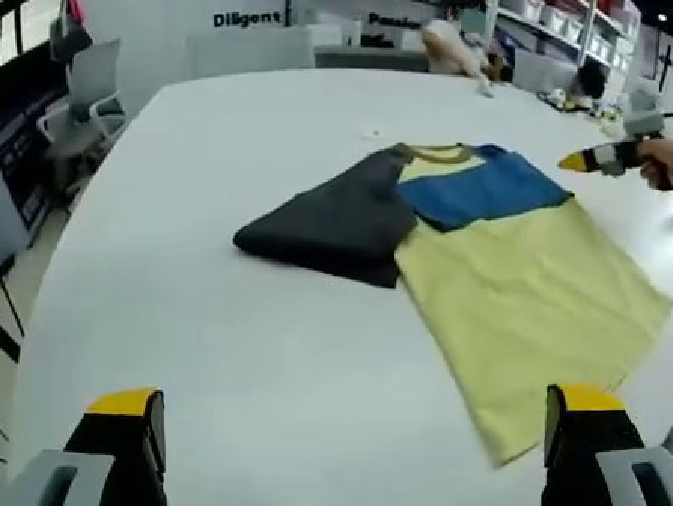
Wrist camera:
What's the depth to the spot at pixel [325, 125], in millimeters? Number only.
534
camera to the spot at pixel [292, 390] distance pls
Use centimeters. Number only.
19.9
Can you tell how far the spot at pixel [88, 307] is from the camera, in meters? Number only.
0.227
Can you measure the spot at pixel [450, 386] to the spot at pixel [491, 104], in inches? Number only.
35.6
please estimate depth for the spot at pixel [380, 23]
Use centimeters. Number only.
227.6
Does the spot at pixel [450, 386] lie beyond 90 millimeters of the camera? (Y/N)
Y
